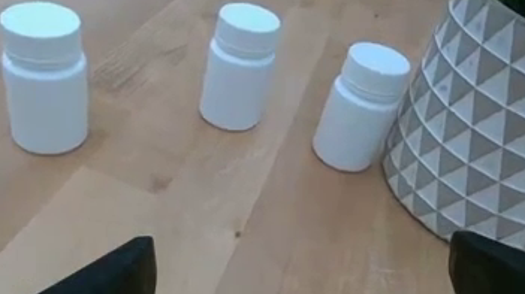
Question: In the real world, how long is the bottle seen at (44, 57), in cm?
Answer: 7.7 cm

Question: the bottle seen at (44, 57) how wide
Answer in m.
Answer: 0.037 m

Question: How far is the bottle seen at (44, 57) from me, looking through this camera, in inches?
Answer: 8.8 in

